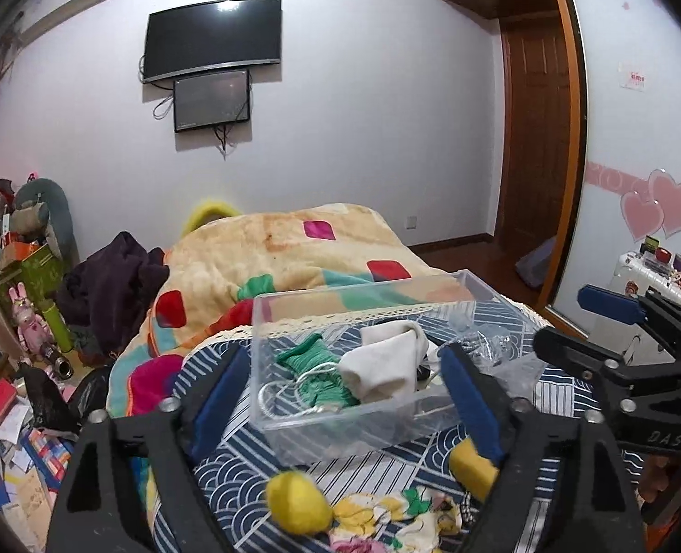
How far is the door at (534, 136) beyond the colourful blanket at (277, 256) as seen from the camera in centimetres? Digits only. 82.6
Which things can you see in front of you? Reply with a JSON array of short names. ["clear plastic bin", "white cloth item", "green fabric item", "white cord", "yellow rounded object", "yellow block-like object", "multicoloured fabric item", "blue and white patterned cloth", "colourful blanket", "wall-mounted screens", "pink rabbit toy", "dark clothing", "brown door", "pink heart decorations"]
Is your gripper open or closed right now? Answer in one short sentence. My gripper is open.
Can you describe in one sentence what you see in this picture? I see a cluttered bedroom where a clear plastic bin holding fabric items sits on a blue and white patterned cloth in front of a colourful blanket, with two dark screens mounted on the wall behind.
